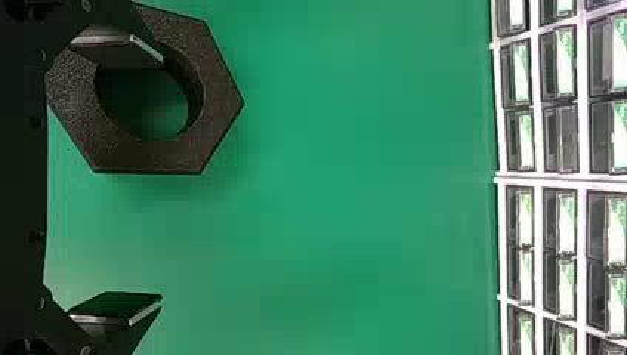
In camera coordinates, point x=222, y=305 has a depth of 23.6 cm.
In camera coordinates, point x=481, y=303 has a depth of 41.7 cm.
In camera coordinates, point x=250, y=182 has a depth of 24.3 cm.
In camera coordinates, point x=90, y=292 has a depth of 19.4 cm.
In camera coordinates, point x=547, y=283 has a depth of 37.5 cm.
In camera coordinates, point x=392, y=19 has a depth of 31.2 cm.
